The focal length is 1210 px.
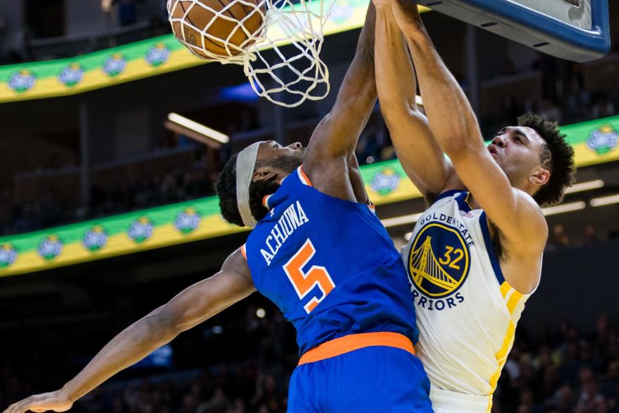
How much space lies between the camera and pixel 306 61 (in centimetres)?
540

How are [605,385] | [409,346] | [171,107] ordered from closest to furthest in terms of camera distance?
[409,346] → [605,385] → [171,107]

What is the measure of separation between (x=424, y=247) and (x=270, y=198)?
0.57m

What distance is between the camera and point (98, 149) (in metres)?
26.8

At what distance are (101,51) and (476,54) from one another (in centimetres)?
761

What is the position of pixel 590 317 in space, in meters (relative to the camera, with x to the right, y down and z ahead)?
(4.38, 1.73, 18.83)

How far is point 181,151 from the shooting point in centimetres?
2537

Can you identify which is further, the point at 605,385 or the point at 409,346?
the point at 605,385

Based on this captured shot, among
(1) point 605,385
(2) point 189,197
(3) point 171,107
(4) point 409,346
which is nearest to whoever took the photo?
(4) point 409,346

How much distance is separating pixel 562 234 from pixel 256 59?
53.2ft

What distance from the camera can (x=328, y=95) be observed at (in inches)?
187

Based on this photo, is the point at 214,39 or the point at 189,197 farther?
the point at 189,197

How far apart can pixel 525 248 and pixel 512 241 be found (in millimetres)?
47

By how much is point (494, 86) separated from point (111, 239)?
7.74 metres

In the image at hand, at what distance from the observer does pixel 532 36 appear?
4.07 m

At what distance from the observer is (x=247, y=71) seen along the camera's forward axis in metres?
4.91

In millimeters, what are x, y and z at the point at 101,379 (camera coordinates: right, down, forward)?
(-765, 632, 4440)

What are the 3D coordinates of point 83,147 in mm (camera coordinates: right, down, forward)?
(-4913, -1289, 26224)

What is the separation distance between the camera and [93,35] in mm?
25822

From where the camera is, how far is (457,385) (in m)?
4.08

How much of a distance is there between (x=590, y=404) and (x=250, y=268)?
388 inches

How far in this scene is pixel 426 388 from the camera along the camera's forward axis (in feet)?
13.0

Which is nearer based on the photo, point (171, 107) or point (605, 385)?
point (605, 385)
